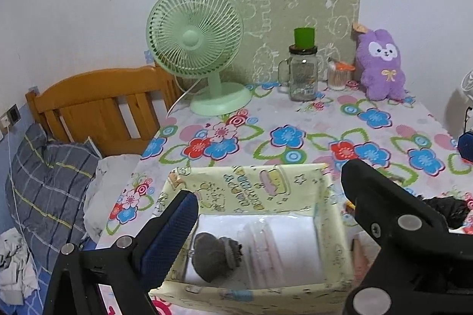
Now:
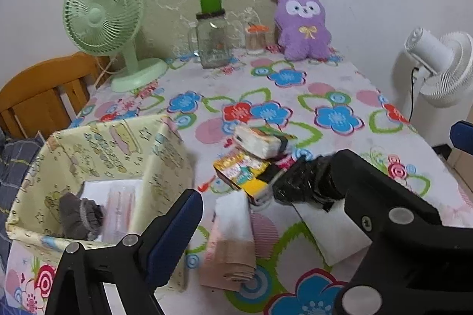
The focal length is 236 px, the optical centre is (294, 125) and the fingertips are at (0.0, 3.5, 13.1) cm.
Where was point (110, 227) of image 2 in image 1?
[260, 265]
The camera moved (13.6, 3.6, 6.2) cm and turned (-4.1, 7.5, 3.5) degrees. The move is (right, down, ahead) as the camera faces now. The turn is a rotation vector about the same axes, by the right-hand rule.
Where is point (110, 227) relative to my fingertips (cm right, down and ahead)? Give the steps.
Match in image 1: (260, 265)
Lens distortion: too large to triangulate
Depth by eye ~ 18.0 cm
Right of the camera ~ -20.1 cm
Down from the camera ~ 11.1 cm
Offset = (right, down, depth) - fingertips = (-20.1, 11.1, 18.0) - (0.0, 3.5, 13.1) = (-20.1, 7.6, 4.9) cm
Would the fingertips close on that exact spot? no
